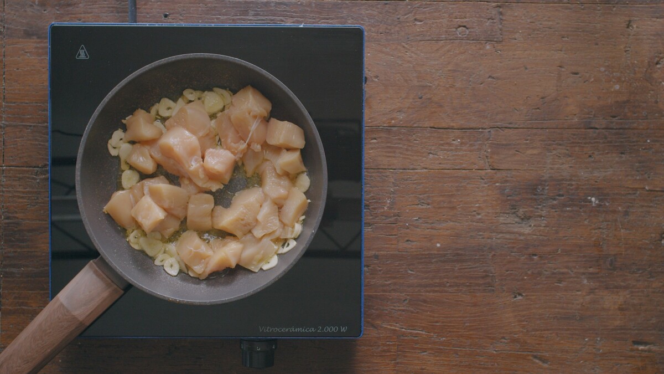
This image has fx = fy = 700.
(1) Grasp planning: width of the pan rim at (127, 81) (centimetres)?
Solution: Approximately 22.5 centimetres
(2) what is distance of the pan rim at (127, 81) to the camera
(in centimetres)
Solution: Approximately 63.1 centimetres
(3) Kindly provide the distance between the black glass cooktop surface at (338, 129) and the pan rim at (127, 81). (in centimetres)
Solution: Approximately 20.6 centimetres
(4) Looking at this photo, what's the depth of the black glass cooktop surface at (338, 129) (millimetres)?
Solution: Approximately 703 millimetres
